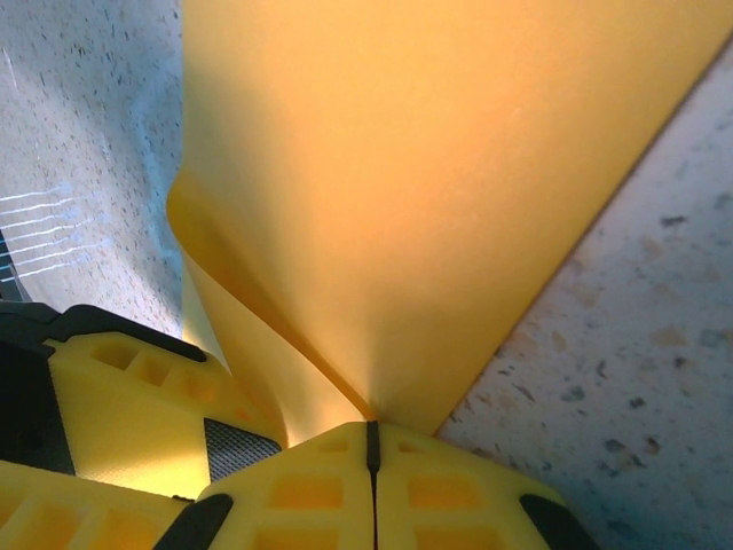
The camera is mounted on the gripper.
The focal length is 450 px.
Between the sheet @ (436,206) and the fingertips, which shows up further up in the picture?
the sheet @ (436,206)
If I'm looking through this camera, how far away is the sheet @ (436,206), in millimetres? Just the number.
66
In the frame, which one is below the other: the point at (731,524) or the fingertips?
the point at (731,524)
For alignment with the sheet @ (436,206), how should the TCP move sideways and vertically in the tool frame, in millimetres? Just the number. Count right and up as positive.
[9, 53]
